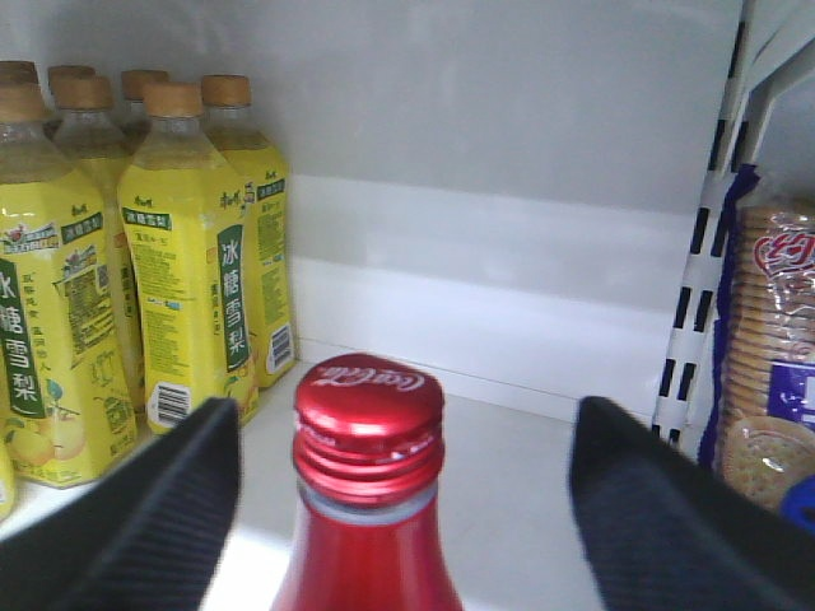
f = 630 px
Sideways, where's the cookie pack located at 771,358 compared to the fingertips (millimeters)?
right: 176
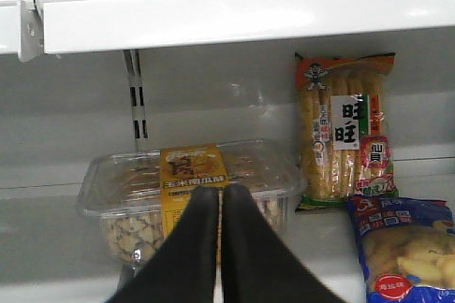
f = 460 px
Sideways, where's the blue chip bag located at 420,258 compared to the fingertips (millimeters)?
right: 191
